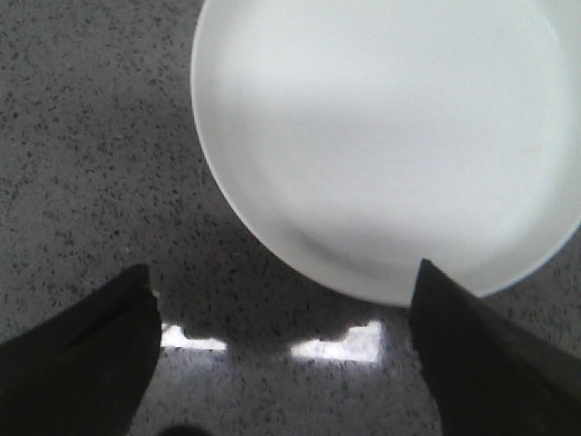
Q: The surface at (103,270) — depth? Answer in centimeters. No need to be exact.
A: It's about 20 centimeters away.
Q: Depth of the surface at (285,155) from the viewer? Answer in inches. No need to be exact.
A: 8 inches.
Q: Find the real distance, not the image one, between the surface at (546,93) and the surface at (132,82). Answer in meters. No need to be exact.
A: Roughly 0.19 meters in a straight line.
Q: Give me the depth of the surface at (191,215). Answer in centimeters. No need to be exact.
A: Somewhere near 20 centimeters.
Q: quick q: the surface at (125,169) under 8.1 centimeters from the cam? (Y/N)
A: N
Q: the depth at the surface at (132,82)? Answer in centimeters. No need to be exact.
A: The camera is 21 centimeters from the surface at (132,82).
